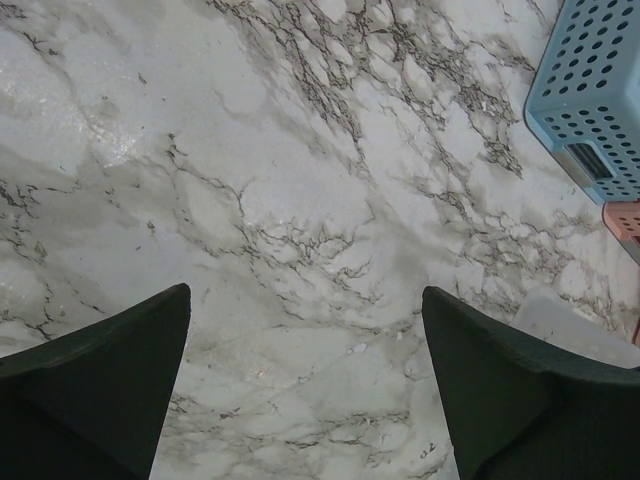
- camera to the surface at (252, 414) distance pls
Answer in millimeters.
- Somewhere near 278 millimeters.
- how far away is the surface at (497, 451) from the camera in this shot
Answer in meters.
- That's 0.086 meters.
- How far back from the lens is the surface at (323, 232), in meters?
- Estimated at 0.289 meters.
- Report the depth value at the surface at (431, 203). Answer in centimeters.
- Roughly 34.0 centimeters from the viewpoint.
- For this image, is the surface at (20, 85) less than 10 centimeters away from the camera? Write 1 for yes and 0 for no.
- 0
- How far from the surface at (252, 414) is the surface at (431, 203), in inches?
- It comes to 8.7 inches.
